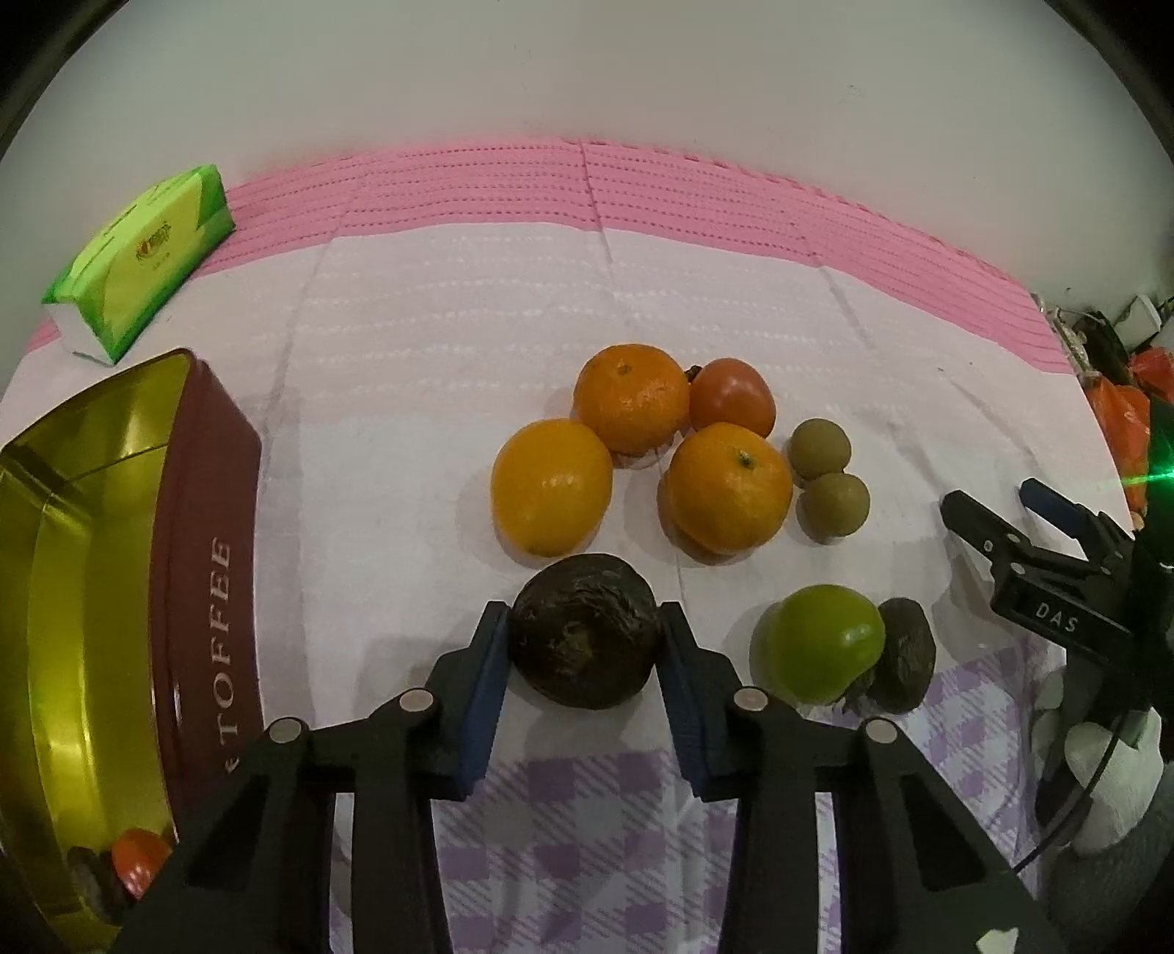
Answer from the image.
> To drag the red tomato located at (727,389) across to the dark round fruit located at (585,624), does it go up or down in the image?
down
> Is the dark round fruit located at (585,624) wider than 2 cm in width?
yes
